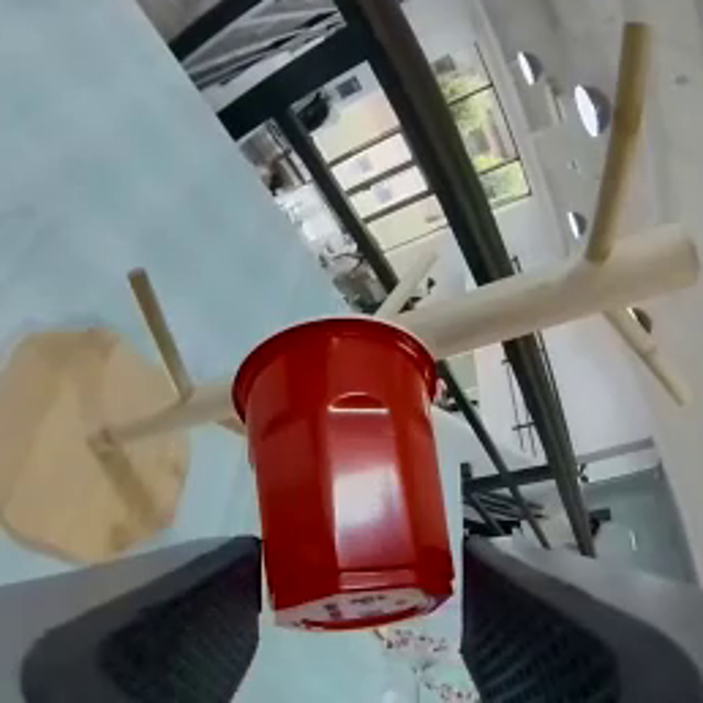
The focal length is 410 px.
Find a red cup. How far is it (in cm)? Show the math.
Pixel: (333, 399)
Edges: (259, 490), (435, 456)
Size in pixels = √((435 - 259)² + (490 - 456)²) = 179 px
Actual size ≈ 4.6 cm
Depth = focal length · actual size / size in pixels = 410 · 4.6 / 179 = 10.5 cm
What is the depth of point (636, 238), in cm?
11.8
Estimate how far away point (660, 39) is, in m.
3.17
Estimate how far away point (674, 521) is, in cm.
439.6
